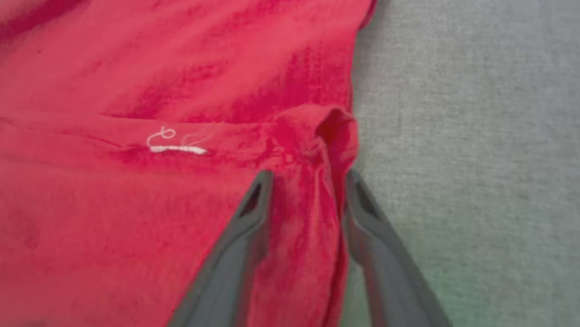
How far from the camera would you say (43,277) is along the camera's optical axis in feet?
0.40

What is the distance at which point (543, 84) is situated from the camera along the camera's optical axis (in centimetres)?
11.4

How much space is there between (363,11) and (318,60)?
3.6cm

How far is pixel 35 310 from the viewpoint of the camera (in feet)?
0.38

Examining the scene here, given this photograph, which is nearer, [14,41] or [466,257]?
[466,257]

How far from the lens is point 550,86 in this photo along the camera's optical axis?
0.11 meters

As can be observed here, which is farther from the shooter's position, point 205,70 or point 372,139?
point 205,70

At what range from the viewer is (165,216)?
120mm

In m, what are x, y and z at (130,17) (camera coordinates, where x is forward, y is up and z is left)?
(0.183, 0.094, 0.102)

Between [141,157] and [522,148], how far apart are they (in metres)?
0.16

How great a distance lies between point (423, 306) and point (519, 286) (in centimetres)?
5.5

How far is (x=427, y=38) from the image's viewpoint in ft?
0.44

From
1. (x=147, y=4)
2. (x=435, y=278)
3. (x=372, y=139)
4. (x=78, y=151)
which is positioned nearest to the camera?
(x=435, y=278)

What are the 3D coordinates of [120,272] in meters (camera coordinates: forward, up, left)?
(0.116, -0.044, 0.068)

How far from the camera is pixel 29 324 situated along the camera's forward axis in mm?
116

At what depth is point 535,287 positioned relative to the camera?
3.43 inches

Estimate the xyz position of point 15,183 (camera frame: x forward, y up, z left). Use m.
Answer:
(0.138, -0.010, 0.133)

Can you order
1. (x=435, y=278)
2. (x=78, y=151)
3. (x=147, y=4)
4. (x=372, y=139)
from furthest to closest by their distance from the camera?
(x=147, y=4), (x=78, y=151), (x=372, y=139), (x=435, y=278)

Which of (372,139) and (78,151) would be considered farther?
(78,151)

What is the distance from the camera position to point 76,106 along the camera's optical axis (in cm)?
15.8

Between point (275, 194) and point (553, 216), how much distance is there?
101 mm

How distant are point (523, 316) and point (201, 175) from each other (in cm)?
12.7

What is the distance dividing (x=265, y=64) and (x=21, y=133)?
13.5 cm
